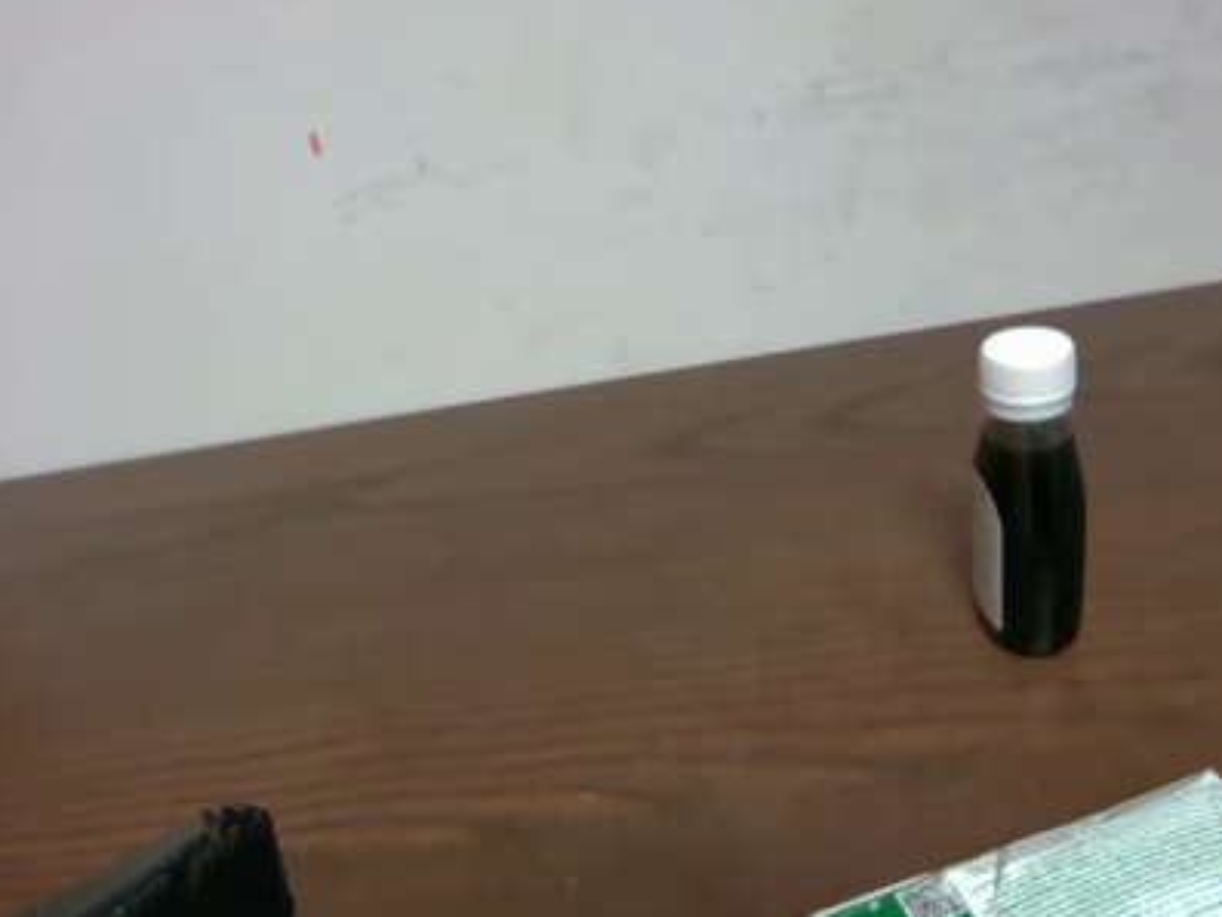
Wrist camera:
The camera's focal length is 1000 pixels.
Grasp planning: width of the bottle, in inches? Answer in JSON.
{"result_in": 1.3}
